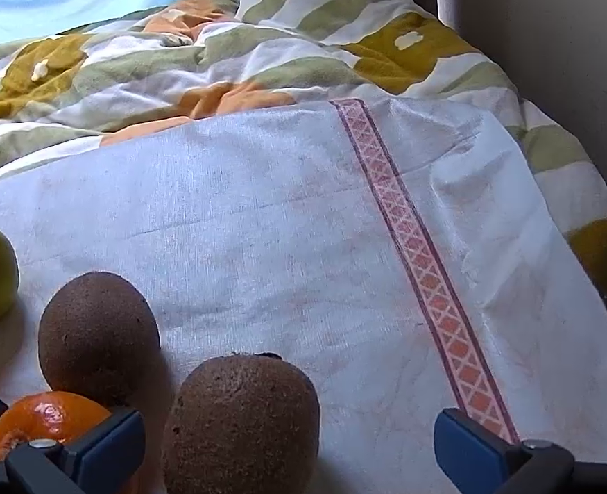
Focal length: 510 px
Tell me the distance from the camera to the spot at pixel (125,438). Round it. 11 centimetres.
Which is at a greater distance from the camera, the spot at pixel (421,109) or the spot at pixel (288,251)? The spot at pixel (421,109).
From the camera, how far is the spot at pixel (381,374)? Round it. 19 centimetres.
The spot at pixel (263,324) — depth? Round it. 22 centimetres.
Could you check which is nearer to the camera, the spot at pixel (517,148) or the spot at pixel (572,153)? The spot at pixel (517,148).
